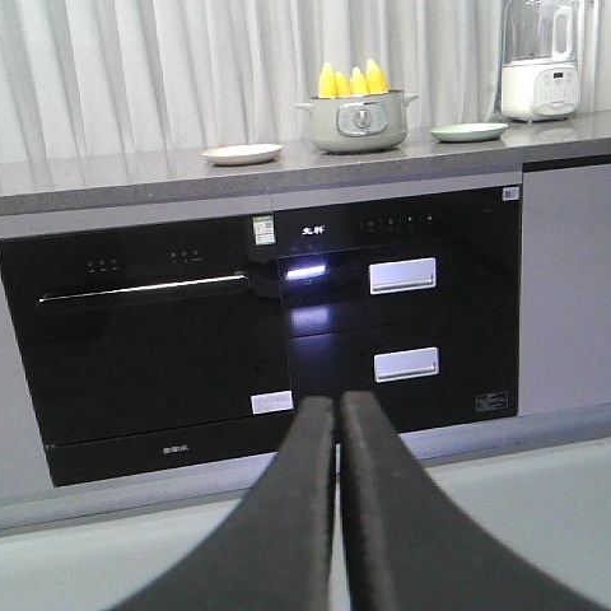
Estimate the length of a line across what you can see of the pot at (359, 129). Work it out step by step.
Real size ≈ 12.6 cm
Endpoints: (356, 95), (361, 151)
Size in the image = √((361 − 356)² + (151 − 95)²) = 56 px
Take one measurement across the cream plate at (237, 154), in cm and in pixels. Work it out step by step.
Real size ≈ 17.5 cm
Endpoints: (204, 157), (279, 152)
Size in the image = √((279 − 204)² + (157 − 152)²) = 75 px
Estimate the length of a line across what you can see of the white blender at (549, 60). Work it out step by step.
Real size ≈ 22.2 cm
Endpoints: (503, 60), (577, 60)
Size in the image = 577 − 503 = 74 px
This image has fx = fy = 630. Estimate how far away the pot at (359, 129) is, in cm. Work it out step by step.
Distance from the camera = focal length × real size / size in the image = 630 × 12.6 / 56 = 141.8 cm
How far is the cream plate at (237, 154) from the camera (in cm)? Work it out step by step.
Distance from the camera = focal length × real size / size in the image = 630 × 17.5 / 75 = 147.0 cm
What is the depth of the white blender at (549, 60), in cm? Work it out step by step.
Distance from the camera = focal length × real size / size in the image = 630 × 22.2 / 74 = 189.0 cm
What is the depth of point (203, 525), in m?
1.516
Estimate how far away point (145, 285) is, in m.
1.388
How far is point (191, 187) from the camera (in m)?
1.346
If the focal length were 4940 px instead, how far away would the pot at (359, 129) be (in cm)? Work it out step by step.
Distance from the camera = focal length × real size / size in the image = 4940 × 12.6 / 56 = 1111.5 cm
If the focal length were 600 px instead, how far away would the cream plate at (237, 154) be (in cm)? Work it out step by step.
Distance from the camera = focal length × real size / size in the image = 600 × 17.5 / 75 = 140.0 cm
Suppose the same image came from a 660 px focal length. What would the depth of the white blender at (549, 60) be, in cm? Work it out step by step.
Distance from the camera = focal length × real size / size in the image = 660 × 22.2 / 74 = 198.0 cm
